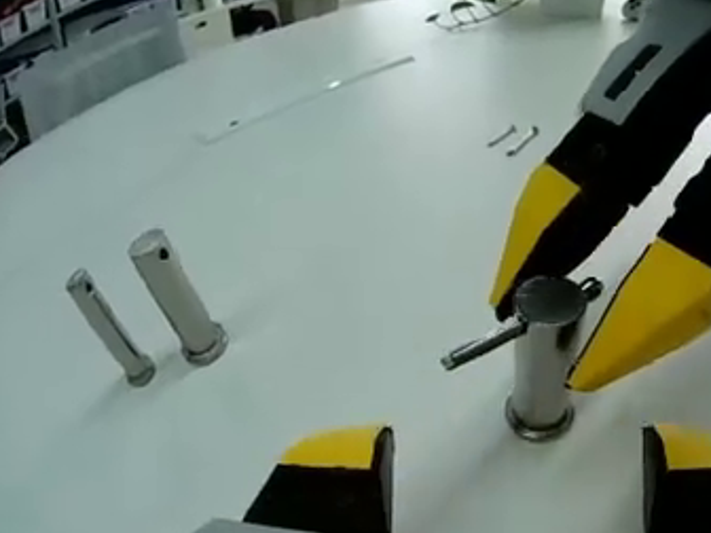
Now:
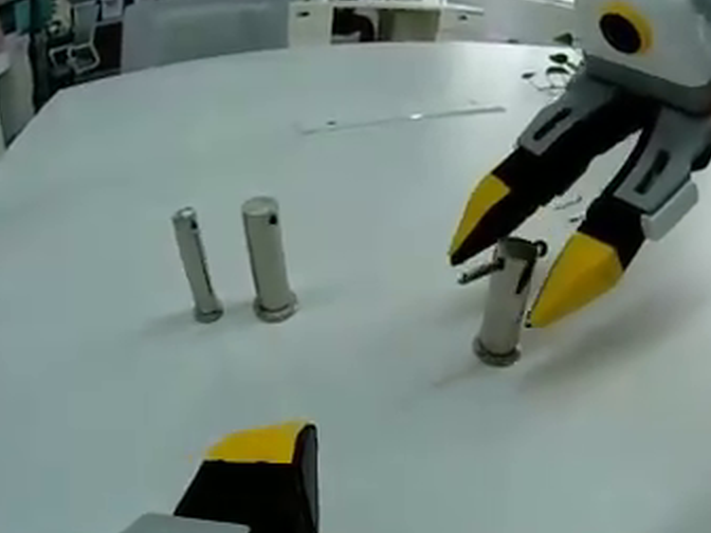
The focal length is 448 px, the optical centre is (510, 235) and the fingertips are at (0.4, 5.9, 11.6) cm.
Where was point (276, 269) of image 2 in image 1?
[188, 305]
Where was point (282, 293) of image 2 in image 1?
[205, 329]
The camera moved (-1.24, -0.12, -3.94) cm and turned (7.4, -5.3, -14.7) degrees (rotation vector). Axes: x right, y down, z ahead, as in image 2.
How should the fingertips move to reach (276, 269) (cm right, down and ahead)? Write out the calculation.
Same point in image 1: (188, 305)
Lens distortion: too large to triangulate
Depth ≈ 20.6 cm
Right of the camera ≈ -12.0 cm
Down from the camera ≈ 1.8 cm
Offset = (right, down, depth) − fingertips = (-12.0, 1.8, 20.6) − (0.4, 5.9, 11.6) = (-12.4, -4.1, 9.0) cm
Between the fingers? no
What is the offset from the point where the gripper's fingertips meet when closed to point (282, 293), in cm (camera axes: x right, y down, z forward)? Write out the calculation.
Same point in image 1: (205, 329)
Lens distortion: too large to triangulate
Depth ≈ 21.5 cm
Right of the camera ≈ -12.1 cm
Down from the camera ≈ 3.1 cm
Offset = (right, down, depth) − fingertips = (-12.1, 3.1, 21.5) − (0.4, 5.9, 11.6) = (-12.5, -2.8, 9.9) cm
Between the fingers? no
